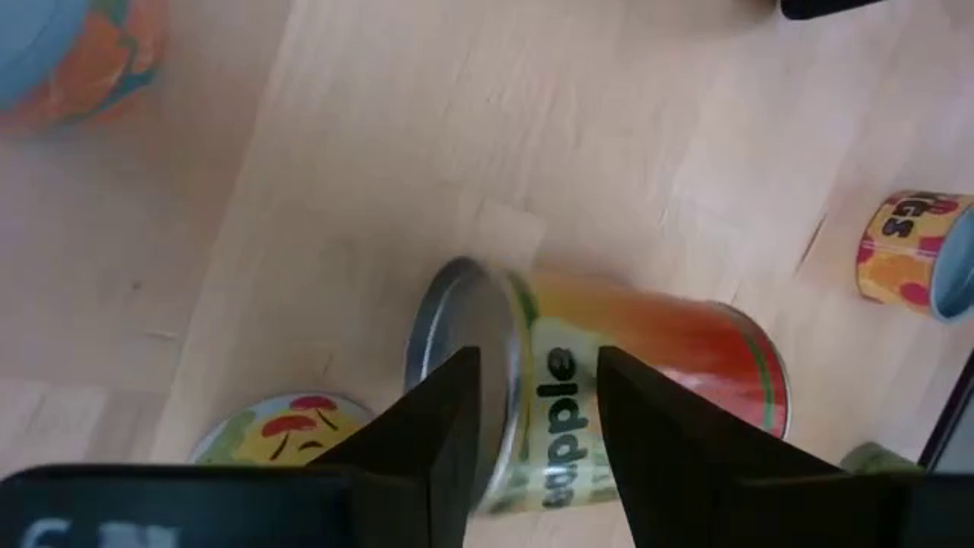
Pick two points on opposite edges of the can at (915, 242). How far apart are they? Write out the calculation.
Real size ≈ 6.3 cm
Opposite edges: (915, 191), (915, 311)
Size in the image = 311 - 191 = 120 px
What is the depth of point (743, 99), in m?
0.195
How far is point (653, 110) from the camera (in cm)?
17.8
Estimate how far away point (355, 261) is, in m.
0.145
